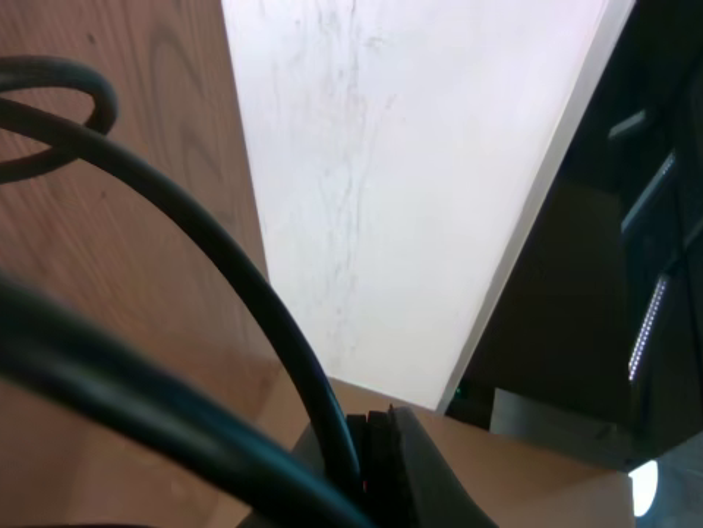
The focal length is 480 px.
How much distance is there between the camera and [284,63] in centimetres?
51.3

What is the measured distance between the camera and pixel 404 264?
2.302ft

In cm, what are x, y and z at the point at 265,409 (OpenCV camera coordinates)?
(-18.0, 30.8, 100.6)

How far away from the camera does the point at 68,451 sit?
17.58 inches

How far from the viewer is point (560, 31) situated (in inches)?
15.94

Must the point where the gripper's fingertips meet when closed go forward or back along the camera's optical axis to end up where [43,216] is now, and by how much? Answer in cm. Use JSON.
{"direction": "forward", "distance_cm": 24.8}

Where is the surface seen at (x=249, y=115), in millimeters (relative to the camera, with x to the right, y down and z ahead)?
(-123, -180, 581)

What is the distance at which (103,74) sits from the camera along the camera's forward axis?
356 mm

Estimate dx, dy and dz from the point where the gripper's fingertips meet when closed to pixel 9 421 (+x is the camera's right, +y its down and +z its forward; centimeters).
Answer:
(-26.6, 8.8, 27.5)

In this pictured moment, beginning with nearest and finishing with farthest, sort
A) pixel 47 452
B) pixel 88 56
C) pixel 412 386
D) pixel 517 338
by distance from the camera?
1. pixel 88 56
2. pixel 47 452
3. pixel 412 386
4. pixel 517 338

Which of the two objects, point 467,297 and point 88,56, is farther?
point 467,297

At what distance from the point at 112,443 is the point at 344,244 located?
1.268 ft

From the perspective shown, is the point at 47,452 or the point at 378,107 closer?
the point at 47,452

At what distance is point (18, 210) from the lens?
323mm

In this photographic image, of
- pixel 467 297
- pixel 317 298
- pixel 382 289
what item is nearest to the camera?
pixel 467 297

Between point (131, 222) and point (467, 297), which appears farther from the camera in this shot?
point (467, 297)

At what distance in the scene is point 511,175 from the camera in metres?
0.530

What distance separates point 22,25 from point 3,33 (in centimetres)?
1.4

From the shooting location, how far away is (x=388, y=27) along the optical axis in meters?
0.448

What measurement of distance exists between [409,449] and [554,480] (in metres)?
1.067

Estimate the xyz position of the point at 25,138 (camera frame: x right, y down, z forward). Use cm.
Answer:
(-21.0, -8.1, 31.0)

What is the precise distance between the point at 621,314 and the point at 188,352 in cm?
103.7

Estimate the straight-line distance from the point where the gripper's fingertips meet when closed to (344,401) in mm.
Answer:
962

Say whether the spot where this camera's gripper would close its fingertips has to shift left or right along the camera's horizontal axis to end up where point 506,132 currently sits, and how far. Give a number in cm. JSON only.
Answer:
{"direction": "right", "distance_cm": 16.0}

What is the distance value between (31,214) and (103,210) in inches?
2.72

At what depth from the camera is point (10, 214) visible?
0.319 meters

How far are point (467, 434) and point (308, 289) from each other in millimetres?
491
